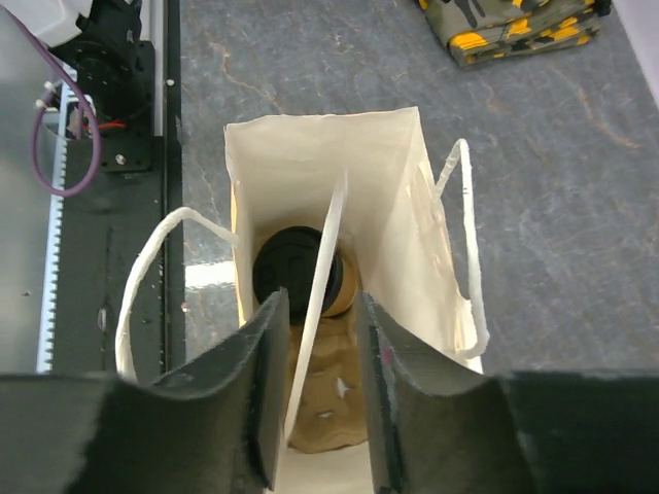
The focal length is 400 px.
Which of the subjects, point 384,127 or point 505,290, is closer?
point 384,127

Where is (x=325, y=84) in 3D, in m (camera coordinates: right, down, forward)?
(-0.002, -0.230, 0.566)

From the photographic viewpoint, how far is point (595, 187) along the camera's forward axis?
0.554 meters

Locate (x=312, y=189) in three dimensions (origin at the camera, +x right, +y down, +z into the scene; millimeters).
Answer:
(-11, -43, 300)

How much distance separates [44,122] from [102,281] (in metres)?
0.232

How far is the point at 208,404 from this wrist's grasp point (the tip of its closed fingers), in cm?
8.6

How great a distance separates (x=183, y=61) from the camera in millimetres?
558

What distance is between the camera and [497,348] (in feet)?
1.562

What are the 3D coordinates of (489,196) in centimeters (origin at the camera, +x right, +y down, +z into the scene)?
(21.6, -6.9, 53.6)

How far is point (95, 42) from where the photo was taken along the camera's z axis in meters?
0.384

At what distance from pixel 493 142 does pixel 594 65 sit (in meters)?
0.237

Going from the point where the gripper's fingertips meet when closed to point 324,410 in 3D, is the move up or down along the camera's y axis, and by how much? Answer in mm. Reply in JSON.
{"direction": "down", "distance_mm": 154}

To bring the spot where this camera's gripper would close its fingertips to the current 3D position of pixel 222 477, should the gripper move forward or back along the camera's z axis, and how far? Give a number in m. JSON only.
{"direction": "back", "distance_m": 0.076}

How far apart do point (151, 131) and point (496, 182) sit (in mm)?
458

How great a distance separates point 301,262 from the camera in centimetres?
35.3

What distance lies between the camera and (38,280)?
17.72 inches

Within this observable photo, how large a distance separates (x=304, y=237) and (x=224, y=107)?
28.5 cm

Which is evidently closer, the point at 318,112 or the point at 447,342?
the point at 447,342

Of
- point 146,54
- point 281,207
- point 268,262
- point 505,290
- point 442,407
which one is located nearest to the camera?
point 442,407

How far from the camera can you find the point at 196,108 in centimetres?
53.8

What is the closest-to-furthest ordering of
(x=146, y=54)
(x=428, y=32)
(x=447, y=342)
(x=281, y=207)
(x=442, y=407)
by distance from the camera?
(x=442, y=407) < (x=447, y=342) < (x=281, y=207) < (x=146, y=54) < (x=428, y=32)

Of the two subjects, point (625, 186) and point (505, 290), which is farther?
point (625, 186)

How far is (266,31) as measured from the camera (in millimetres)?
586

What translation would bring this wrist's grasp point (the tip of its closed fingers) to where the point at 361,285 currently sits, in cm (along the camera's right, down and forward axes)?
(3.9, 2.0, 28.8)

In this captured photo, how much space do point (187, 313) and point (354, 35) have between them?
46.2 centimetres

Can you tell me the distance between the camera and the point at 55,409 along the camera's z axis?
0.034 metres

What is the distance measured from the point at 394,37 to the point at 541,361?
1.624 ft
